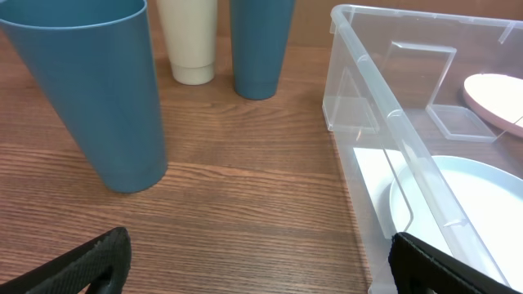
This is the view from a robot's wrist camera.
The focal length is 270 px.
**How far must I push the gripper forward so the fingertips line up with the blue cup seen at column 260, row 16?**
28.3 cm

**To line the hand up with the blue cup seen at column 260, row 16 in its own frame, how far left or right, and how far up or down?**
0.3 cm to the left, 7.4 cm up

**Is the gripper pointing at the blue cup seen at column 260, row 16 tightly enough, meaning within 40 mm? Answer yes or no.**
no

